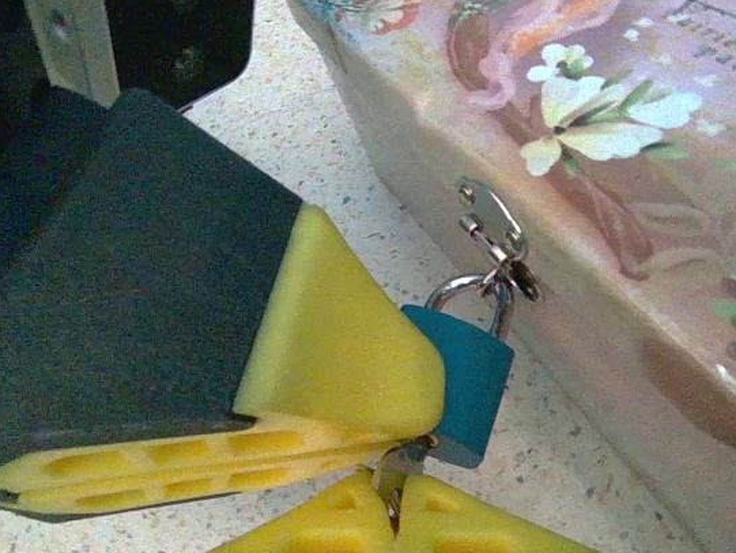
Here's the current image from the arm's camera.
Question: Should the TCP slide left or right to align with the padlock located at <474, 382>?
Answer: Right.

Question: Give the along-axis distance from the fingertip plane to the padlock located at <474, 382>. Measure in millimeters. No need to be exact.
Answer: 16 mm.

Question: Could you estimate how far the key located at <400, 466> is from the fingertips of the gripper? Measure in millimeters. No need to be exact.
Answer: 7 mm.

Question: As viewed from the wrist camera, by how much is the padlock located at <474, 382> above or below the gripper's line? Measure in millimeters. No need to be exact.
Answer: 15 mm up.

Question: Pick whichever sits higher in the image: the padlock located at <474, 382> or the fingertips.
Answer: The padlock located at <474, 382>.

